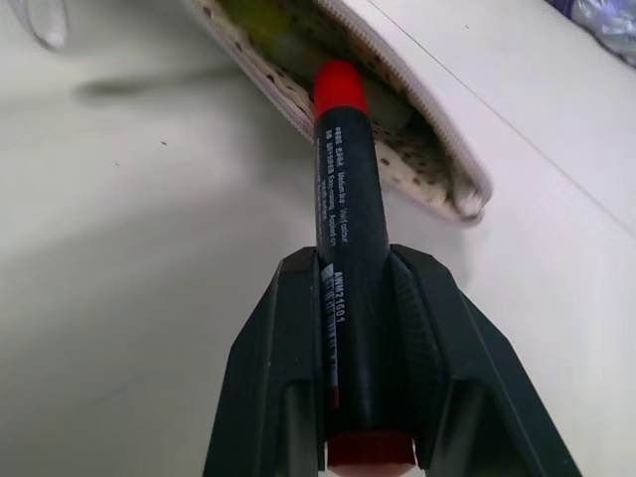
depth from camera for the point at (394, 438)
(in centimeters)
6.5 cm

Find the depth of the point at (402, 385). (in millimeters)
70 mm

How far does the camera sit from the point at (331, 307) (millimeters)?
78 mm

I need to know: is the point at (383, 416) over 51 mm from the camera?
yes

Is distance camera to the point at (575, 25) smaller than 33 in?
yes

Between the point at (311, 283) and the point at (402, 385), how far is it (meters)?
0.025 m

